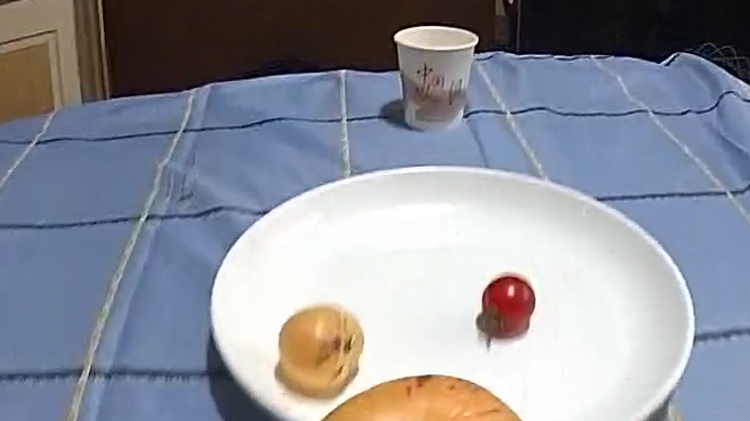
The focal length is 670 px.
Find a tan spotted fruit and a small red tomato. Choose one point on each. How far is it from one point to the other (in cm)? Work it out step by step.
Tan spotted fruit: at (319, 346), depth: about 30.4 cm
Small red tomato: at (508, 303), depth: about 34.9 cm
Gap in the image plane: about 9.6 cm
Depth gap = 34.9 - 30.4 = 4.5 cm
Total distance = sqrt(gap in the image plane^2 + depth gap^2) = sqrt(9.6^2 + 4.5^2) = 10.6 cm
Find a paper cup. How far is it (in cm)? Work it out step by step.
Location: (436, 76)
Edges: (400, 79), (469, 73)
Apparent size = sqrt((469 - 400)^2 + (79 - 73)^2) = 69 px
Real size: about 6.0 cm
Distance from the camera = focal length * real size / apparent size = 670 * 6.0 / 69 = 58.3 cm
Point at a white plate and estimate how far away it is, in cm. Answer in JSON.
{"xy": [566, 246], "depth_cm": 41.8}
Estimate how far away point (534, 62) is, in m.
0.726
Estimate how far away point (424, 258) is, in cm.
41.9
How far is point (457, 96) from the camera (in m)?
0.571
